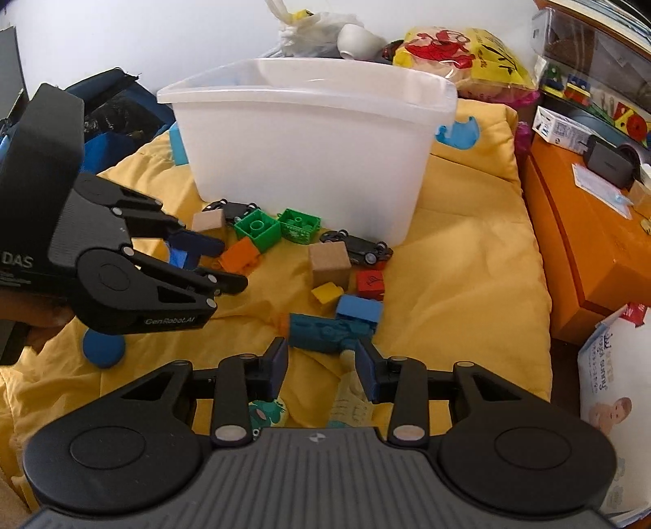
Q1. In this picture, how far from the camera is pixel (555, 124)? In mm, please.
A1. 254mm

Q2. Estimate how far from the lens pixel (330, 251) is. In mm, please.
A2. 233mm

Q3. What's the distance to pixel (119, 86) from the camera position? In mm, please.
A3. 519mm

Q4. Is the camera more than 100mm away from pixel (89, 361)? (Y/N)
A4. Y

Q5. From this vantage point, how far off is pixel (514, 73)? In mm, please.
A5. 327mm

Q6. how far pixel (364, 99) from pixel (119, 86)
In mm, please.
A6. 727mm

Q7. Depth reading at pixel (364, 99)? In mm, please.
A7. 170mm

